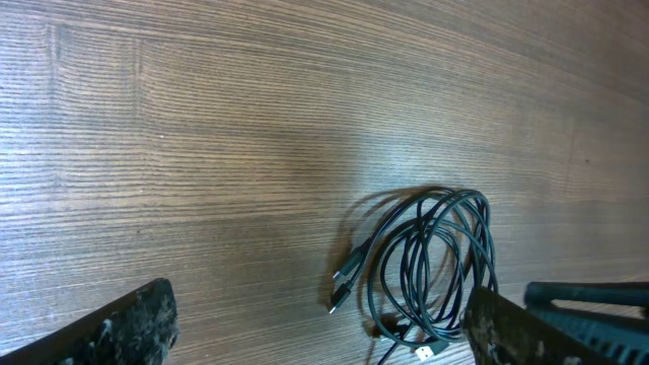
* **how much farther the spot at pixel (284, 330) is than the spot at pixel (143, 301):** 155 mm
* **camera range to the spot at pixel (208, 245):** 205 mm
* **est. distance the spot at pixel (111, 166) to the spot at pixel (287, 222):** 110 mm
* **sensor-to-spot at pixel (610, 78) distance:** 407 mm
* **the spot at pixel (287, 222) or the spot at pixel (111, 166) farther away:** the spot at pixel (287, 222)
